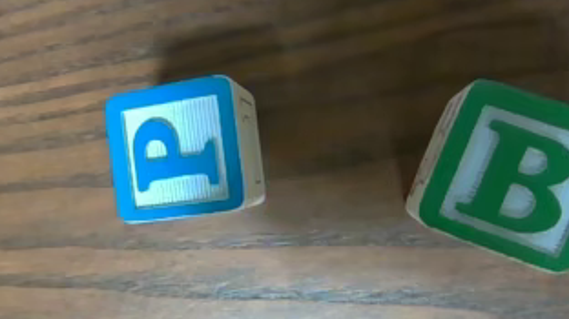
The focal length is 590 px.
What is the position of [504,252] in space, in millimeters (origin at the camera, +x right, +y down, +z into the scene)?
(41, 18, 122)

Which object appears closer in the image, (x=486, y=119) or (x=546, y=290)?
(x=486, y=119)

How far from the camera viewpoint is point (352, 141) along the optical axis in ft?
0.51

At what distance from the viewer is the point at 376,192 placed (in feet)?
0.51

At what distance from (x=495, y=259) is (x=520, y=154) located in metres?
0.04

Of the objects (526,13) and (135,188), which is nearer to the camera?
(135,188)

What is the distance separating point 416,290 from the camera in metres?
0.15

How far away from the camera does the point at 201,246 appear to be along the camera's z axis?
0.521 ft

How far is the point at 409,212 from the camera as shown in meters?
0.14

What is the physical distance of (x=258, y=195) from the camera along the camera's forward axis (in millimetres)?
145

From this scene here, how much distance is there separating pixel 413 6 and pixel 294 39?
0.095ft

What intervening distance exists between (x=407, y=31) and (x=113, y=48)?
7.7cm

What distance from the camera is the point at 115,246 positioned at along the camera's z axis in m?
0.16

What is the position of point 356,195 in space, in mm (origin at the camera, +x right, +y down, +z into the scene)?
(17, 10, 155)

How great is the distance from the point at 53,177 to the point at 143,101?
2.05 inches

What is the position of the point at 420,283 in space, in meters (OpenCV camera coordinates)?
(0.033, 0.031, 0.153)

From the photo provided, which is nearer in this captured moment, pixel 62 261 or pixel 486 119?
pixel 486 119

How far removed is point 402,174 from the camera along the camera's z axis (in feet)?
0.51

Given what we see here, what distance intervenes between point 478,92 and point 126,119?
0.07m

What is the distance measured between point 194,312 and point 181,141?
0.06 meters

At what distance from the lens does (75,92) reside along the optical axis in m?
0.16
